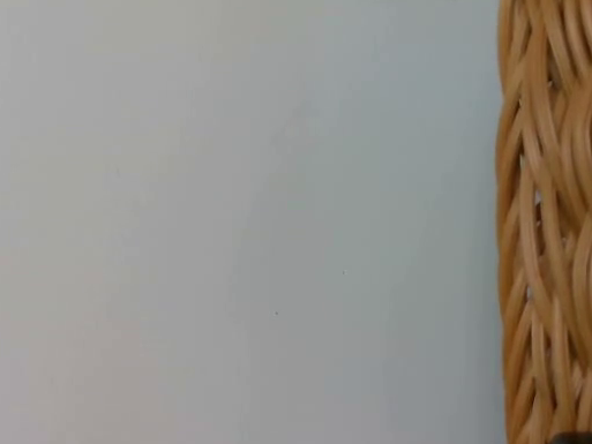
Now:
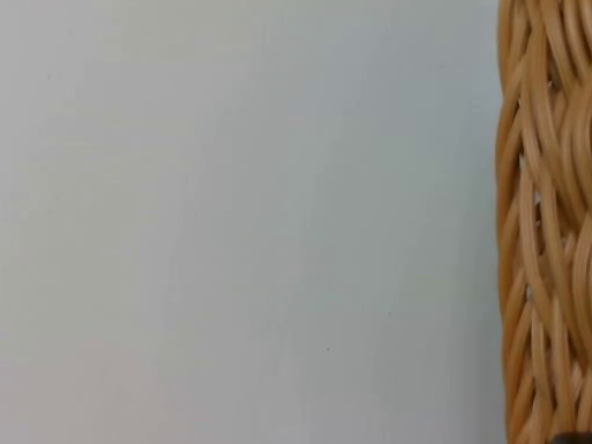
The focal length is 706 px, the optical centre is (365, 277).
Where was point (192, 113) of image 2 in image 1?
[112, 62]
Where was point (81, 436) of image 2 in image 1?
[8, 417]
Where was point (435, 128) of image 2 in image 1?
[391, 68]
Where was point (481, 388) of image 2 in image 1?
[450, 344]
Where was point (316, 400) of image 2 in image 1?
[269, 367]
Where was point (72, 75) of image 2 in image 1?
out of view
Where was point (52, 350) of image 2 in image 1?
out of view
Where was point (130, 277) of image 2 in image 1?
[53, 245]
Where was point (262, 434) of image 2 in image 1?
[210, 405]
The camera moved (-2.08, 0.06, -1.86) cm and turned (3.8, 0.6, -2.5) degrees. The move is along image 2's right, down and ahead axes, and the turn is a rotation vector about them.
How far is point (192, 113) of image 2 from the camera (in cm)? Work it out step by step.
Same point in image 1: (112, 62)
Lens distortion: small
Corrected for the turn = (112, 62) rotated by (-3.8, -0.6, 2.5) degrees = (117, 101)
Shift in x = 117 − 192 = -75 px
Pixels from centre = 117 − 365 = -248 px
Depth = (focal length × move right − pixels from centre × move ahead) ÷ shift = (706 × (-2.08) − (-248) × (-1.86)) ÷ (-75) = (-1468.48 − 461.28) ÷ (-75) = -1929.76 ÷ (-75) = 25.7 cm
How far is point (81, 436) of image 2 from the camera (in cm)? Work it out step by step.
Same point in image 1: (8, 417)
Lens distortion: small
Corrected for the turn = (8, 417) rotated by (-3.8, -0.6, 2.5) degrees = (-14, 451)
Shift in x = -14 − 81 = -95 px
Pixels from centre = -14 − 365 = -379 px
Depth = (focal length × move right − pixels from centre × move ahead) ÷ shift = (706 × (-2.08) − (-379) × (-1.86)) ÷ (-95) = (-1468.48 − 704.94) ÷ (-95) = -2173.42 ÷ (-95) = 22.9 cm
